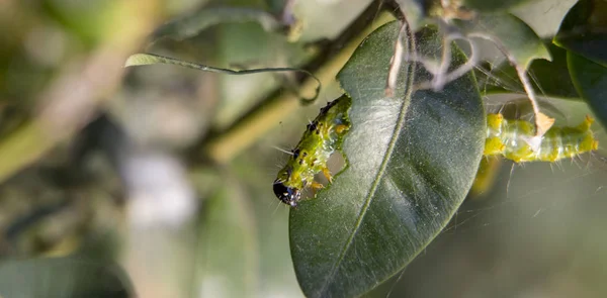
Query: How far is point (409, 110) away from the green caterpillar at (495, 143)?
Result: approximately 1.7 centimetres
Query: So how far away from us is the green caterpillar at (495, 143) in this picture?
Result: approximately 8.0 centimetres
Query: What's the camera's distance to point (372, 105)?
Result: approximately 6.6 centimetres
Query: How far is point (359, 108) from point (372, 105)?
Result: approximately 0.1 centimetres
Query: How far back from the lens is point (524, 138)?
Result: approximately 8.1 centimetres
Query: Point (359, 108) — depth?
Result: approximately 6.6 centimetres
Query: For this image, determine the depth of point (409, 110).
Result: approximately 6.6 centimetres
